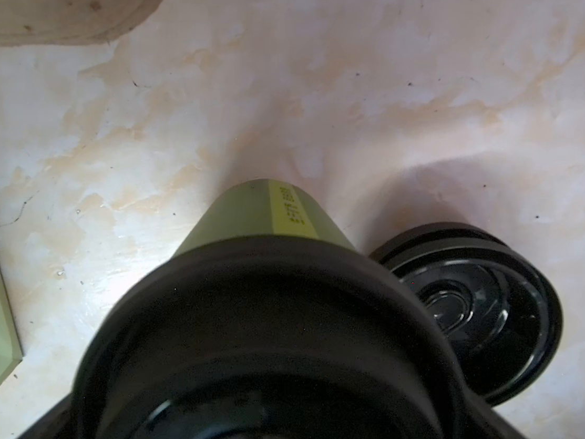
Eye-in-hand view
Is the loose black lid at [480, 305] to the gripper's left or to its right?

right

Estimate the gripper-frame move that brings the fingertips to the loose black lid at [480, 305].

right: 10.7 cm, down: 3.3 cm, forward: 7.0 cm

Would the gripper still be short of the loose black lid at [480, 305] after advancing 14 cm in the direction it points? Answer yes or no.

no

